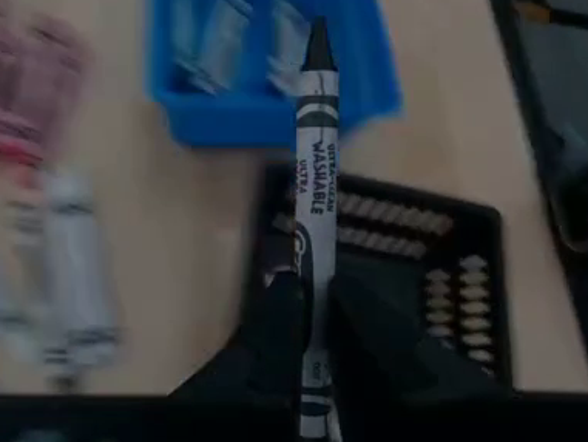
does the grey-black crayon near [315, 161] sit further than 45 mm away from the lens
yep
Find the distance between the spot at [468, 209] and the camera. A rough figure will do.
224 mm
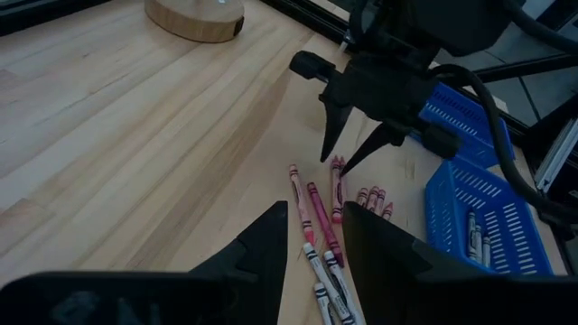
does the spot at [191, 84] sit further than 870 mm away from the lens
nope
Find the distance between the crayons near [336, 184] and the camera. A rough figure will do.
331 mm
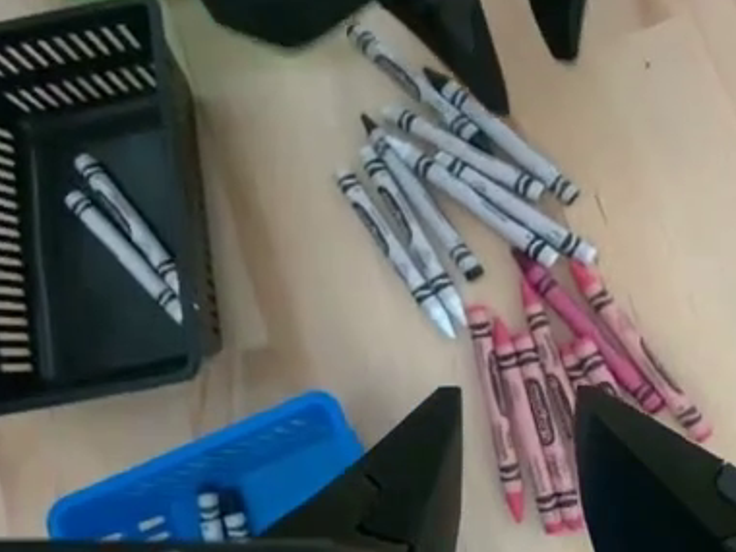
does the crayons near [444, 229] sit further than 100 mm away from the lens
yep
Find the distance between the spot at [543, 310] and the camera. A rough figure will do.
261 mm
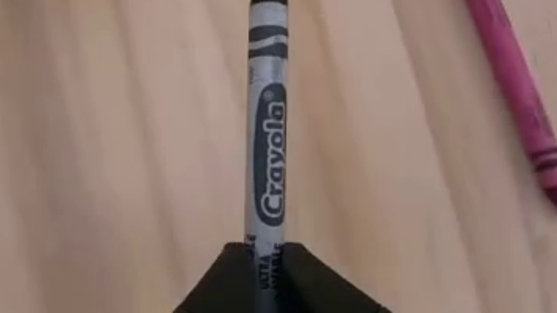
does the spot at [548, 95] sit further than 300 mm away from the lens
nope
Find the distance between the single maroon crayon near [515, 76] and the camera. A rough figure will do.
169 mm
